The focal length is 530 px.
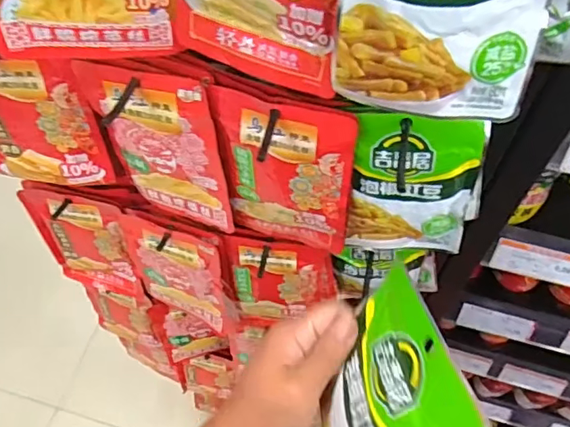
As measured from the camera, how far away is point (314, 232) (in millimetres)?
468

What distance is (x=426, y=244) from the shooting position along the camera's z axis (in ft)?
1.53

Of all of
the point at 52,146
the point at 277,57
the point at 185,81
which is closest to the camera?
the point at 277,57

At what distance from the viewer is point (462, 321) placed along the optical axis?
0.71 meters

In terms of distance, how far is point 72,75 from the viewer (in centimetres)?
40.3

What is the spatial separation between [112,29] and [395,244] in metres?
0.28

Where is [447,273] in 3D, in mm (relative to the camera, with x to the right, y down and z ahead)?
(184, 69, 598)

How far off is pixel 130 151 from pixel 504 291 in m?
0.49

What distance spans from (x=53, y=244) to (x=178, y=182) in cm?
22.8

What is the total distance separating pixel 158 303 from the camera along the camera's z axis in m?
0.67

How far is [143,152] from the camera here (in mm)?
438

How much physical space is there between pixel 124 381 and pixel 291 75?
4.119ft

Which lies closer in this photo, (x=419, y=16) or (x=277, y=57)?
(x=419, y=16)

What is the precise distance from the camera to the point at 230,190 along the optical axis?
1.472ft

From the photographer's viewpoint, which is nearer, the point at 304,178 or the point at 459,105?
the point at 459,105

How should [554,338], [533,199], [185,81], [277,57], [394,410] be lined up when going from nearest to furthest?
[394,410]
[277,57]
[185,81]
[533,199]
[554,338]

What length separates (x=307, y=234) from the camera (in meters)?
0.47

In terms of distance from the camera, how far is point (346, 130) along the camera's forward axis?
14.36 inches

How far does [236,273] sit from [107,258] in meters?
0.16

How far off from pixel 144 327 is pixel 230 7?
51.3 cm

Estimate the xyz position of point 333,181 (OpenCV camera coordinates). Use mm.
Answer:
(37, -24, 400)

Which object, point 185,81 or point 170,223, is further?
point 170,223

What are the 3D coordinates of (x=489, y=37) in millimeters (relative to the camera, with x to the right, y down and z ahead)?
(109, -94, 280)
